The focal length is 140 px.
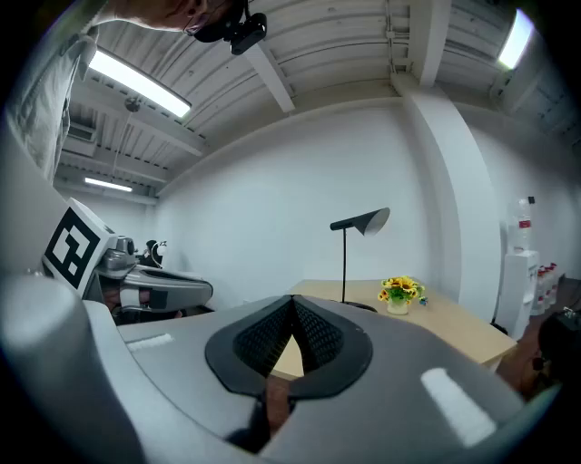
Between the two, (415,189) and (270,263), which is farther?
(270,263)

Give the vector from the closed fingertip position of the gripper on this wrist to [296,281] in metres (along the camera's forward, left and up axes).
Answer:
(1.182, -0.052, -0.458)

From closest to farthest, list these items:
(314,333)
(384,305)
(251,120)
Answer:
(314,333) → (384,305) → (251,120)

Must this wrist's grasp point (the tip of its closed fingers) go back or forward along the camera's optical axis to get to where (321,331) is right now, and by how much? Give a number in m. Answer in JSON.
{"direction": "back", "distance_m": 0.043}

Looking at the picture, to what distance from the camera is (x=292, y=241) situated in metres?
1.340

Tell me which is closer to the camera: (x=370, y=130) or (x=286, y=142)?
(x=370, y=130)

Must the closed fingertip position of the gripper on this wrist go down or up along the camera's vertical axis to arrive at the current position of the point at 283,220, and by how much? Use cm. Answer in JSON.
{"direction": "up", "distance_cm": 14.1}

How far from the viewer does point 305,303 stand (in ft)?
0.280

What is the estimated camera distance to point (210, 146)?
1967 millimetres

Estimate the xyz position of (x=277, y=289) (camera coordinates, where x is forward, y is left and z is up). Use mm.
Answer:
(1364, 152, -635)

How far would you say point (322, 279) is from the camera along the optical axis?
1.192m

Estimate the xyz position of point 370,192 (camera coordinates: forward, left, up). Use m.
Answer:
(1.090, -0.696, 0.323)

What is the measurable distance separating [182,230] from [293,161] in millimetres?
2414

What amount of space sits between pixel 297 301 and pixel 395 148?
1579mm

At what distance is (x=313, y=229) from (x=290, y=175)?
641 mm

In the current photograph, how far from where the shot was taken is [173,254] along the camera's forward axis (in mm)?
2346

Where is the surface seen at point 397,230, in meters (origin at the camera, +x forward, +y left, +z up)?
(0.981, -0.879, -0.012)

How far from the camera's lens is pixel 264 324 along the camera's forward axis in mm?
66

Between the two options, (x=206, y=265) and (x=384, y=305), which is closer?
(x=384, y=305)

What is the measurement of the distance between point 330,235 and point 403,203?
70.2 cm

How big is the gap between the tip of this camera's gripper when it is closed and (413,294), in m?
0.642

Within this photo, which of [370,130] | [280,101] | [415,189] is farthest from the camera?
[280,101]

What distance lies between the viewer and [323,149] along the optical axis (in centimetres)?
128.5

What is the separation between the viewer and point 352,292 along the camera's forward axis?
81.7cm

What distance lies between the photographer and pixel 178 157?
2.246 m

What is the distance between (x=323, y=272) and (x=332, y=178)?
2.911 ft

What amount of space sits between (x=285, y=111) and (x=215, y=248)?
6.678 ft
